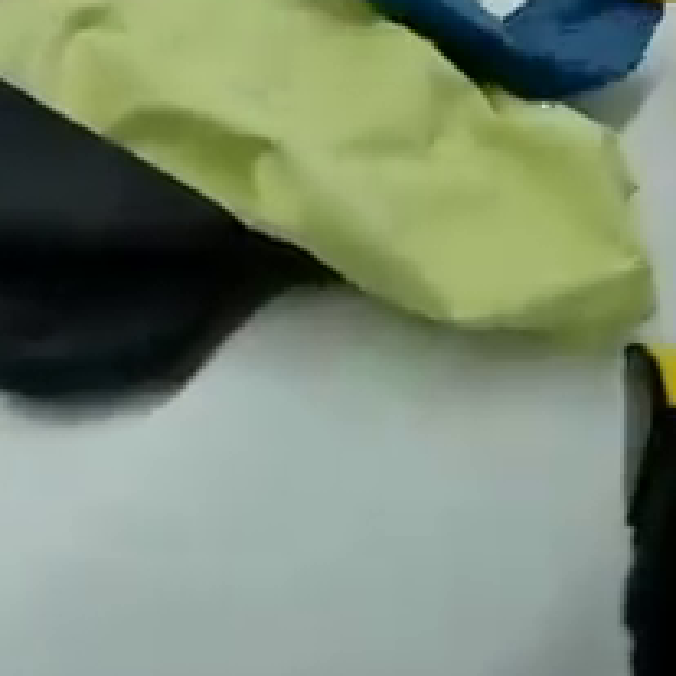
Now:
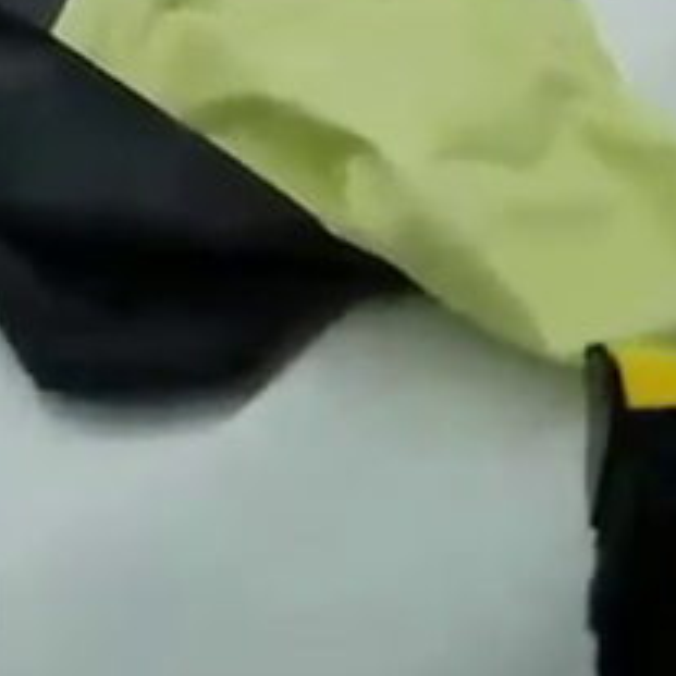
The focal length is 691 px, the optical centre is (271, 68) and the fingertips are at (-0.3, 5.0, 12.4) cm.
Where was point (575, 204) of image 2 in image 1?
[469, 187]
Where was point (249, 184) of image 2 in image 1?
[169, 188]
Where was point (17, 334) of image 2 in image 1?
out of view
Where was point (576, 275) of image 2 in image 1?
[475, 251]
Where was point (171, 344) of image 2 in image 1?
[108, 339]
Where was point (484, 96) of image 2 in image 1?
[378, 97]
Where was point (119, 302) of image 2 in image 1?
[56, 302]
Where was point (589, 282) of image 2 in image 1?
[494, 266]
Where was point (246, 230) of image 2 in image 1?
[169, 230]
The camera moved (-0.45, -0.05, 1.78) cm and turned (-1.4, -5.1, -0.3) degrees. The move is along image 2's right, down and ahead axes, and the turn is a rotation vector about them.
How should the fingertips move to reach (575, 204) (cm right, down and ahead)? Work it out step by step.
In image 1: (469, 187)
Lens distortion: too large to triangulate
Depth by eye ≈ 22.1 cm
Right of the camera ≈ 10.6 cm
Down from the camera ≈ 4.8 cm
From the fingertips = (right, down, depth) - fingertips = (10.6, 4.8, 22.1) - (-0.3, 5.0, 12.4) = (10.9, -0.2, 9.7) cm
Would closing now pinch that exact spot? no
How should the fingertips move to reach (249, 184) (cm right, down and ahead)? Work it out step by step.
In image 1: (169, 188)
Lens distortion: too large to triangulate
Depth by eye ≈ 21.2 cm
Right of the camera = (x - centre x) * depth / focal length = (249 - 271) * 21.2 / 691 = -0.7 cm
Down from the camera = (y - centre y) * depth / focal length = (184 - 68) * 21.2 / 691 = 3.6 cm
From the fingertips = (right, down, depth) - fingertips = (-0.7, 3.6, 21.2) - (-0.3, 5.0, 12.4) = (-0.4, -1.4, 8.8) cm
Would closing now pinch that exact spot? no
